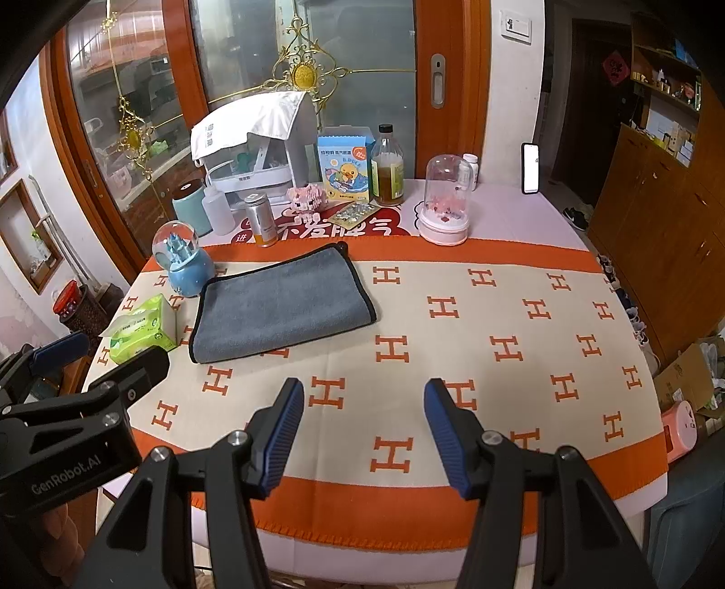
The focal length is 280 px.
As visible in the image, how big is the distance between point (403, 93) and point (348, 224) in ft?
1.37

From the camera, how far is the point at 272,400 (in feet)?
1.13

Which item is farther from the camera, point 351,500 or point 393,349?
point 393,349

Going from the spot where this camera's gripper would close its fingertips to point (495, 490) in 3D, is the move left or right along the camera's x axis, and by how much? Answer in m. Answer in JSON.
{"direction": "right", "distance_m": 0.035}

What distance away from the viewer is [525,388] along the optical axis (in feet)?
1.08

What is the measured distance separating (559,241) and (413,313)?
0.44 m

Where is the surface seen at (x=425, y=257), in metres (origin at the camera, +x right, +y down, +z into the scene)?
(0.116, -0.101, 0.504)

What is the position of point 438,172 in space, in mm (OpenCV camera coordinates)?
(133, -246, 434)

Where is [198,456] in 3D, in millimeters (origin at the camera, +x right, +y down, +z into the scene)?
(-55, 48, 71)

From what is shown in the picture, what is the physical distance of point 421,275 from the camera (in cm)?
47.3

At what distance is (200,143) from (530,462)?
781 millimetres

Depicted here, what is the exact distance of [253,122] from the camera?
1.534 ft

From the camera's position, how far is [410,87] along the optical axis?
548mm

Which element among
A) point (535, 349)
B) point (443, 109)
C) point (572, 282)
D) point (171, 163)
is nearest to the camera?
point (535, 349)

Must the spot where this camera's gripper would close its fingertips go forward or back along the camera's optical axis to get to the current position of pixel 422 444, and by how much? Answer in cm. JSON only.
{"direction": "forward", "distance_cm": 16.9}

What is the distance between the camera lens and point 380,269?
1.601 ft

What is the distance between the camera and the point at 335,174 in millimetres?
605

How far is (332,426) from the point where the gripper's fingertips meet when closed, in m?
0.22

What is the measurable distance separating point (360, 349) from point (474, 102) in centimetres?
68.1

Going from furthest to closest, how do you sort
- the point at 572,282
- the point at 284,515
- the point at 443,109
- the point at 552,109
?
the point at 552,109, the point at 443,109, the point at 572,282, the point at 284,515

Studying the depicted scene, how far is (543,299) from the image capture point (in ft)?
1.38

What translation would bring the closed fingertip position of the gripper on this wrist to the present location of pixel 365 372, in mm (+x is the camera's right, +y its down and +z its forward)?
(2, 46, 236)

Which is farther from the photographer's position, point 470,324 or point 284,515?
point 470,324

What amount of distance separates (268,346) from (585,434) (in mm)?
482

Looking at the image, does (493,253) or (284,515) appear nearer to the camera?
(284,515)

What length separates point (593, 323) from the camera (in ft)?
1.24

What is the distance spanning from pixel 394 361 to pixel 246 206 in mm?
406
